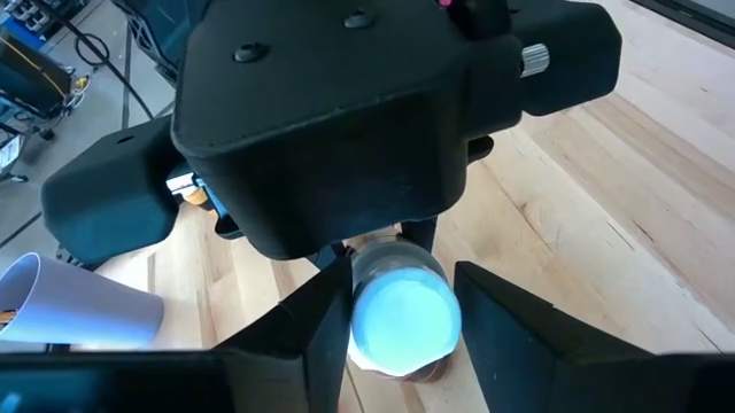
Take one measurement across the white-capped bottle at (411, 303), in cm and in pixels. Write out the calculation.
Actual span ≈ 2.5 cm
Edge pixels: (352, 302), (458, 304)
Apparent span = √((458 - 352)² + (304 - 302)²) = 106 px
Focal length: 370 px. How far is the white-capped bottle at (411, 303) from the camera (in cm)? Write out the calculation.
Distance from the camera = focal length × actual span / apparent span = 370 × 2.5 / 106 = 8.7 cm
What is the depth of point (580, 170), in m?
0.274
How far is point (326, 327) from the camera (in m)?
0.072
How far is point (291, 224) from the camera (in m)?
0.064
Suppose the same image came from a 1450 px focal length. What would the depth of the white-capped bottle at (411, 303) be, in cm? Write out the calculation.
Distance from the camera = focal length × actual span / apparent span = 1450 × 2.5 / 106 = 34.2 cm
